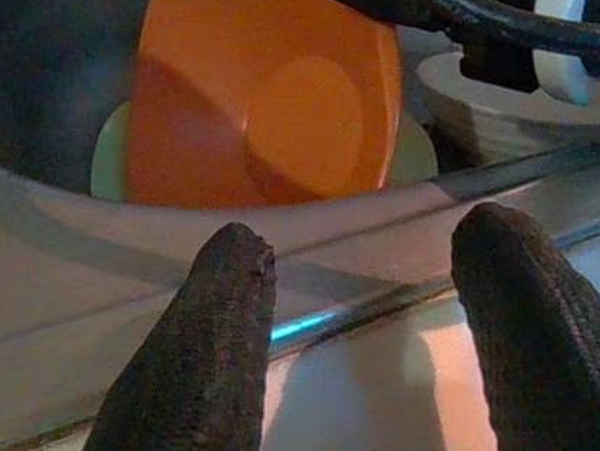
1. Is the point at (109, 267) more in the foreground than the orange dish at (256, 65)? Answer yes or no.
yes
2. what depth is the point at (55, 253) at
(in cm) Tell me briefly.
The distance between the lens and the point at (55, 253) is 13.6 cm.
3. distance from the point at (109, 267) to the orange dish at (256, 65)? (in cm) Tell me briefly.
Between the point at (109, 267) and the orange dish at (256, 65), the distance is 19.0 cm.
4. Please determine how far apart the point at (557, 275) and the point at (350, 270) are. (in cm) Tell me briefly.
Measured point to point, the point at (557, 275) and the point at (350, 270) are 6.3 cm apart.
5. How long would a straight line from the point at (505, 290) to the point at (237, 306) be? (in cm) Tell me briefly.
distance from the point at (505, 290) to the point at (237, 306) is roughly 3.8 cm
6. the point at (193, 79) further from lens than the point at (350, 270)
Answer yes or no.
yes
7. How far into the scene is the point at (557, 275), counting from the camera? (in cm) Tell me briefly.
The depth of the point at (557, 275) is 7.6 cm.
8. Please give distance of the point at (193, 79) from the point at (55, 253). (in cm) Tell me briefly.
The real-world distance between the point at (193, 79) and the point at (55, 253) is approximately 20.0 cm.
